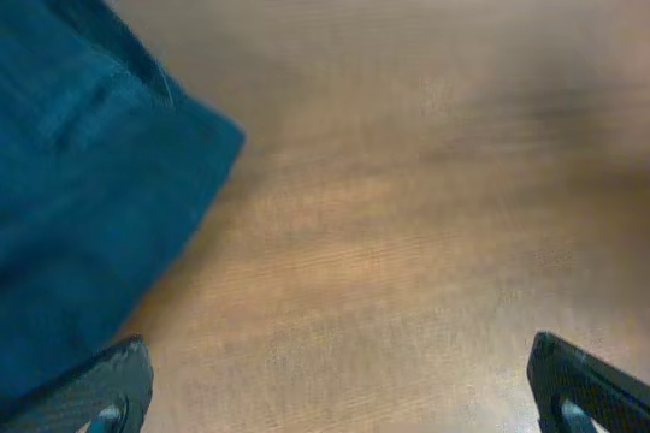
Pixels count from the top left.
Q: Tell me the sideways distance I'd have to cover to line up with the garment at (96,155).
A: 12.3 centimeters left
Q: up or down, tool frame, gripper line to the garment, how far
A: 1.4 centimeters up
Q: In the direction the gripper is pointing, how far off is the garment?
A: 11.7 centimeters
